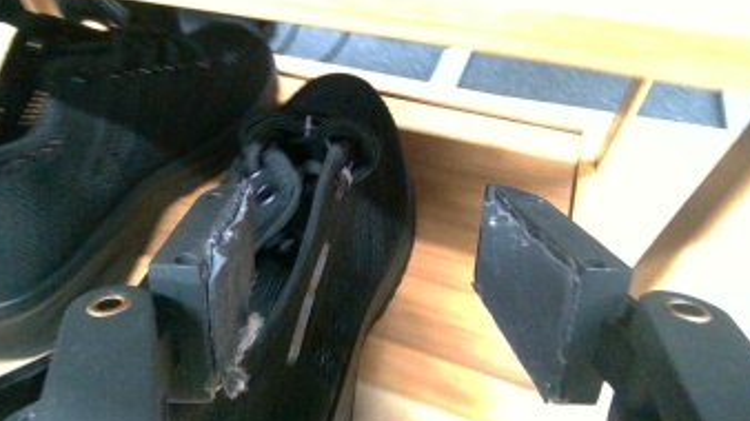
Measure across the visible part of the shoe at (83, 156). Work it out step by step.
True size ≈ 12.3 cm
Edges: (16, 37), (138, 253)
Size in pixels = sqrt((138 - 16)^2 + (253 - 37)^2) = 248 px
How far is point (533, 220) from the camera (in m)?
0.087
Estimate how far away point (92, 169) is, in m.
0.232
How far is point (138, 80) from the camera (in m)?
0.252
